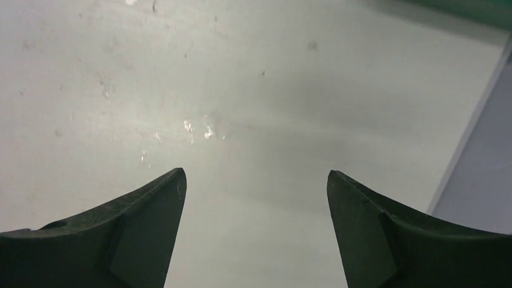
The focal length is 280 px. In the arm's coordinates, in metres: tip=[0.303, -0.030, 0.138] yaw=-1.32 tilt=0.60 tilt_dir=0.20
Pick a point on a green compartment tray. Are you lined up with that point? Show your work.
Green compartment tray: at (498, 7)
Spot straight below the gripper: (253, 124)
Offset right in the picture ≈ 0.220 m
Offset up in the picture ≈ 0.107 m
Picture right, in the arm's axes = (cos(yaw), sin(yaw)) = (cos(-1.32), sin(-1.32)) = (0.248, -0.969)
Picture up, in the arm's axes = (-sin(yaw), cos(yaw)) = (0.969, 0.248)
Move = offset right · picture right + offset up · picture up = 0.220 · (0.248, -0.969) + 0.107 · (0.969, 0.248) = (0.158, -0.187) m
Goal = tip + move = (0.303, -0.030) + (0.158, -0.187) = (0.461, -0.217) m
Distance to move = √(0.158² + (-0.187)²) = 0.245 m
Lined up (within 0.02 m)? 0.245 ≥ 0.02, so no
